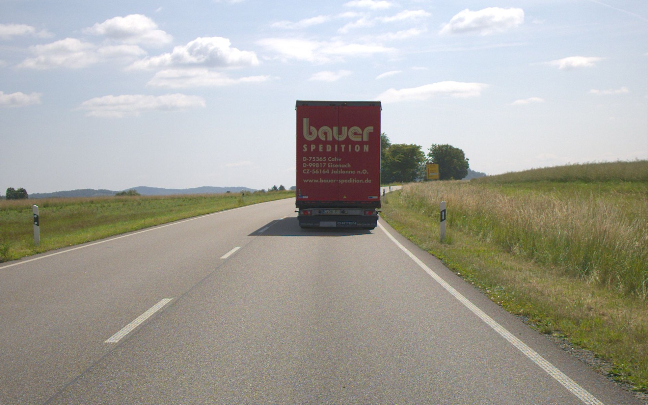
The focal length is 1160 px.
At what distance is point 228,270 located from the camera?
63.9 ft

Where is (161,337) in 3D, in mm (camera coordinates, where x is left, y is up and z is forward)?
(1560, -1342, 11247)

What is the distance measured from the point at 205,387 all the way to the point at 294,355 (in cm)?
183

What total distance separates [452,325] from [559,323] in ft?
4.11

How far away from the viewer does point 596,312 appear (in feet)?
44.5

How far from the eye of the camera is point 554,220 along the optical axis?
24.3 m

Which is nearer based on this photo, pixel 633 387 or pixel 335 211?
pixel 633 387

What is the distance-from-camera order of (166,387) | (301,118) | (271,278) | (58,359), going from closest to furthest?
(166,387), (58,359), (271,278), (301,118)

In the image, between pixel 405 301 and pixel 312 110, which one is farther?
pixel 312 110

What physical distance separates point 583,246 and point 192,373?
11174 millimetres

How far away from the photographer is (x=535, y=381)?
8.98 m

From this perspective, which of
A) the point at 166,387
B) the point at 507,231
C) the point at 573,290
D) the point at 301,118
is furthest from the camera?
the point at 301,118

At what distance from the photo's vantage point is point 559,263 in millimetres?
20626

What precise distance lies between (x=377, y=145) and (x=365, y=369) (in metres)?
24.7

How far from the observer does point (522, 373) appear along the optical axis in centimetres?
944

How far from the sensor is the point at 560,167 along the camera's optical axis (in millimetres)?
78888

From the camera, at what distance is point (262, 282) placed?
56.7 ft

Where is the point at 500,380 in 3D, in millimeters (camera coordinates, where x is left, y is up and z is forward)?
(-1389, -1408, 8979)

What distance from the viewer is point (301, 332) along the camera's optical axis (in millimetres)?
11734

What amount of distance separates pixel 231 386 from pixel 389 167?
83.8ft

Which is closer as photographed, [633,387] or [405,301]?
[633,387]

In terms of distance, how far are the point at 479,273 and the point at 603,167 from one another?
46.7 metres

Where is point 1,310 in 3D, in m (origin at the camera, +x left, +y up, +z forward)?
(3.81, -1.33, 13.77)
